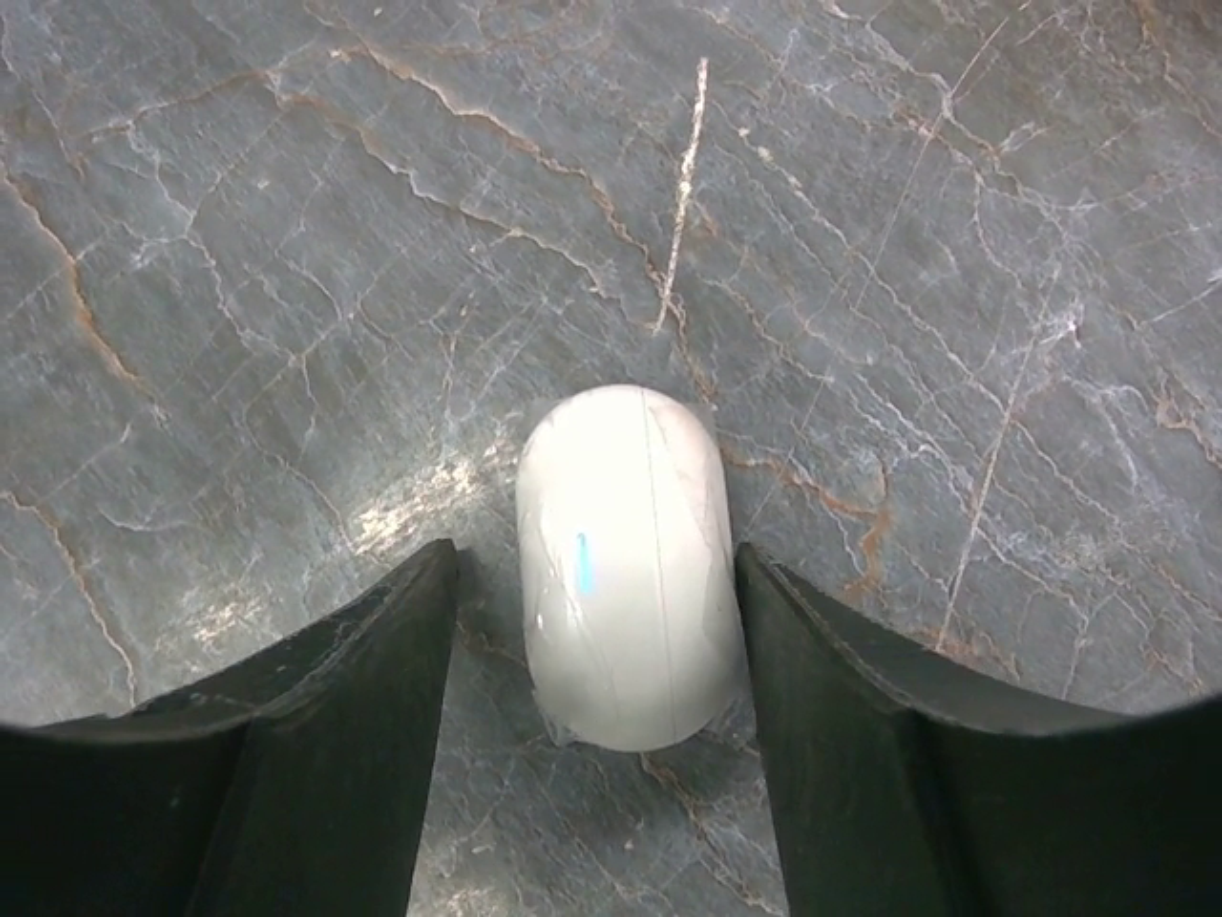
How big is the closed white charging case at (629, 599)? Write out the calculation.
Actual size ≈ 6.6 cm
Edges: (606, 387), (646, 752)
Size in pixels = √((646 − 606)² + (752 − 387)²) = 367 px
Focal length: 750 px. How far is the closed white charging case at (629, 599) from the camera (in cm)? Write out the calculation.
Depth = focal length × actual size / size in pixels = 750 × 6.6 / 367 = 13.5 cm
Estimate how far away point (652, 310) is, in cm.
16.4
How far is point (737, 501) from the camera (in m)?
0.157
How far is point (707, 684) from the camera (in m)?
0.130
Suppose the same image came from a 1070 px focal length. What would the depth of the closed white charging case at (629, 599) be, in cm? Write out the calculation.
Depth = focal length × actual size / size in pixels = 1070 × 6.6 / 367 = 19.2 cm
